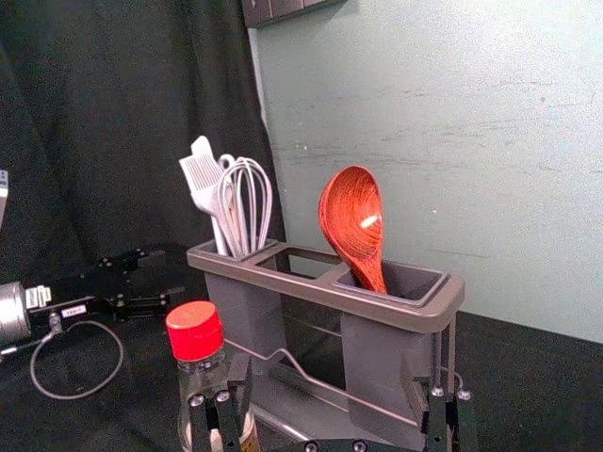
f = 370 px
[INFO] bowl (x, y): not in the image
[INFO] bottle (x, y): [196, 381]
